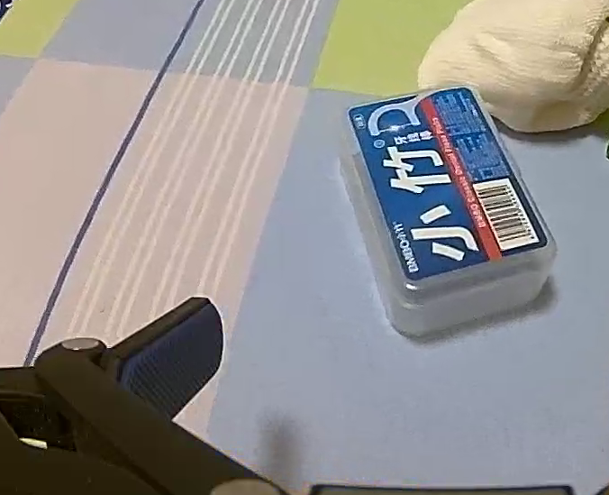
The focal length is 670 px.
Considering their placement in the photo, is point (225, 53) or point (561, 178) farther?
point (225, 53)

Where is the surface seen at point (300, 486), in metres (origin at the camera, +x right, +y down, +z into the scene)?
(-0.004, 0.074, 0.200)

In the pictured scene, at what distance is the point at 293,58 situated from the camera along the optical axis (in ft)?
0.991

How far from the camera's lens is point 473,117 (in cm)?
23.3

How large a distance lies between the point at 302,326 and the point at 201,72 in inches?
5.39

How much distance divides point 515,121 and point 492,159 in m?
0.046

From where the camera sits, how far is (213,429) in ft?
0.695

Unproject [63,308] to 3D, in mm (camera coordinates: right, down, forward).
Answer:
(-90, 25, 240)

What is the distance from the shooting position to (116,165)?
0.274m

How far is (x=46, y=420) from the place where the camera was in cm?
9.3

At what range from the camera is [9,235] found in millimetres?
259

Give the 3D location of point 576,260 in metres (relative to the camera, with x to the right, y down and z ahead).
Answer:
(0.098, 0.006, 0.232)

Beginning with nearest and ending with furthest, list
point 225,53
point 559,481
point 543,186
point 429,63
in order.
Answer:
point 559,481 → point 543,186 → point 429,63 → point 225,53

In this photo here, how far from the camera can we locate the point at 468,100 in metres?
0.238

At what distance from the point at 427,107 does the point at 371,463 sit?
0.125 meters

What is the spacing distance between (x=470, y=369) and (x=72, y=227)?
0.525 ft

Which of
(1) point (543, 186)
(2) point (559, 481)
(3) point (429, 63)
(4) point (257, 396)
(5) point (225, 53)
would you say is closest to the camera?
(2) point (559, 481)

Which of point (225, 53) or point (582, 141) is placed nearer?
point (582, 141)

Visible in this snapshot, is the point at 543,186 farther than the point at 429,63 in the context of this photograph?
No

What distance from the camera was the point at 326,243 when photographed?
0.808 feet

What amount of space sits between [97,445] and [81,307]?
6.59 inches

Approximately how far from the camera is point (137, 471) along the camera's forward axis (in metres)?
0.074
